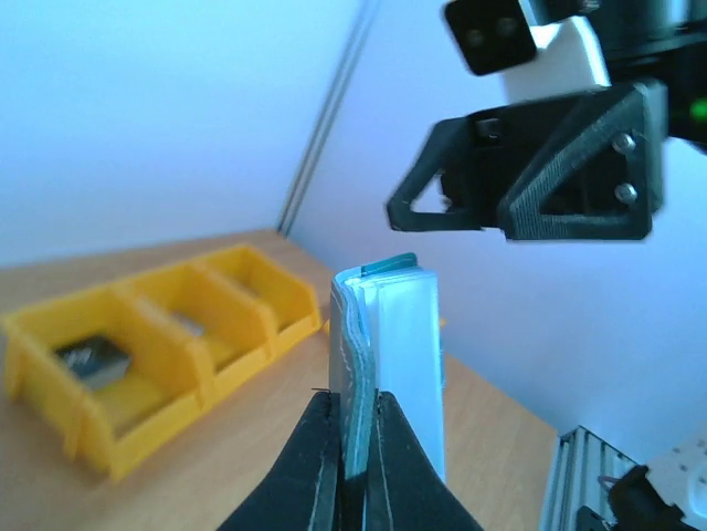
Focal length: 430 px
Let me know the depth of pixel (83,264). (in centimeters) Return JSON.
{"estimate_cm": 61.0}

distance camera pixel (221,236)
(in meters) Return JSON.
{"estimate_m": 0.856}

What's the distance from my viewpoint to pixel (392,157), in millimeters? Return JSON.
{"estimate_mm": 854}

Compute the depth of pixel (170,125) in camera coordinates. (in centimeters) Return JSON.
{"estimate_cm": 63.5}

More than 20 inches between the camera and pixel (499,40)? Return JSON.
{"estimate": false}

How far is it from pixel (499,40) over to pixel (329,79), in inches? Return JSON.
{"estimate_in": 28.3}

